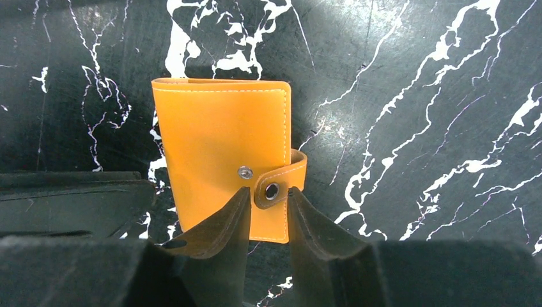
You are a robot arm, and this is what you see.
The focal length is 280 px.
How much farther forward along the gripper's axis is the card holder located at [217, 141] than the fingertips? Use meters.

0.02 m

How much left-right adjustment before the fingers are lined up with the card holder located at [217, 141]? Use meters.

0.03 m to the left

